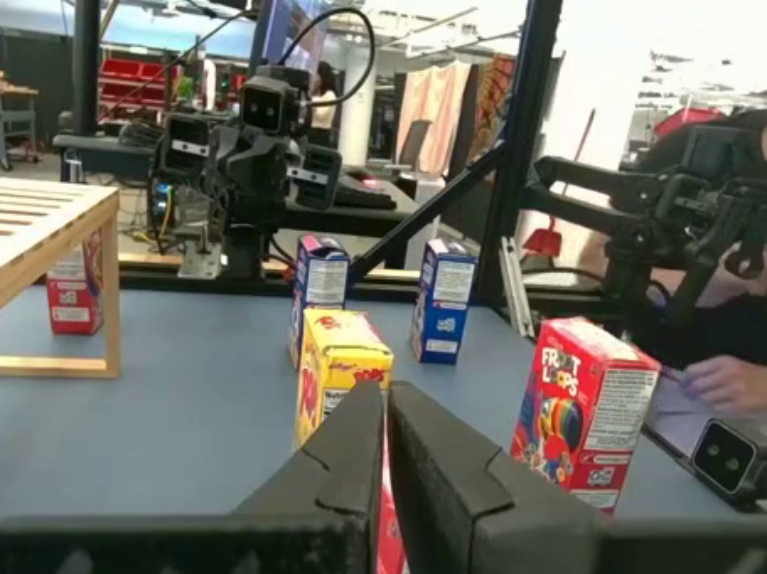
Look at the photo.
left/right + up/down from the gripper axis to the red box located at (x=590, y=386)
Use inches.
right by 5.9 in and down by 4.2 in

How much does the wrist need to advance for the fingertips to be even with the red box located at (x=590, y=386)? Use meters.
approximately 0.210 m

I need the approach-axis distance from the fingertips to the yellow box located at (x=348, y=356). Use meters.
approximately 0.181 m

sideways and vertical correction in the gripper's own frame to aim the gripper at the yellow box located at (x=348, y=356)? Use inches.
left by 0.1 in and down by 2.9 in

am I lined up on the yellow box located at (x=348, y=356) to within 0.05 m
no

